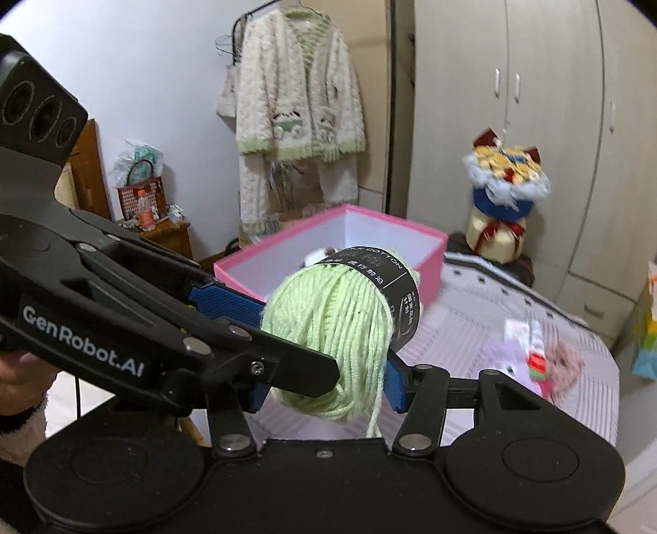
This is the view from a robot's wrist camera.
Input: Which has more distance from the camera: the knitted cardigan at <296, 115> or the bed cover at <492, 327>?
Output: the knitted cardigan
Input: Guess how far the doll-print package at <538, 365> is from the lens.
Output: about 0.337 m
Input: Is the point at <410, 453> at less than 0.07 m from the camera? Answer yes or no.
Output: yes
